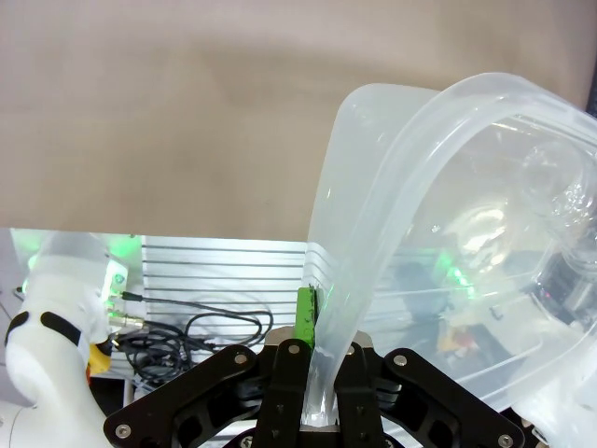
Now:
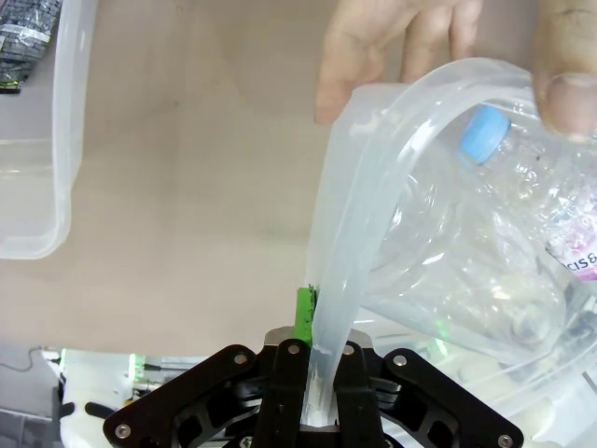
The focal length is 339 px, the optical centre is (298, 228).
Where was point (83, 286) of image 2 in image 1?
[59, 115]
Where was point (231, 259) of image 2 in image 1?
[236, 73]
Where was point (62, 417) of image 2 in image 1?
[13, 329]
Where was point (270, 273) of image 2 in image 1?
[279, 97]
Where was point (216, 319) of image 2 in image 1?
[212, 168]
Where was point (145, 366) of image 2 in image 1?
[124, 294]
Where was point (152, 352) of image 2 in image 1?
[129, 226]
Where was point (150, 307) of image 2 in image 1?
[133, 145]
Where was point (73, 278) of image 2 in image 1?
[50, 105]
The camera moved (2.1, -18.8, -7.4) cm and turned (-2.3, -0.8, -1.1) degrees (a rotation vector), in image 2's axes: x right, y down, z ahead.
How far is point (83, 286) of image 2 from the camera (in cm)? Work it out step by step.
Same point in image 1: (59, 115)
Lens distortion: too large to triangulate
Depth by eye ≈ 32.7 cm
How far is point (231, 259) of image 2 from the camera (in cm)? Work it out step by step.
Same point in image 1: (236, 73)
Lens distortion: too large to triangulate
Depth by eye ≈ 35.4 cm
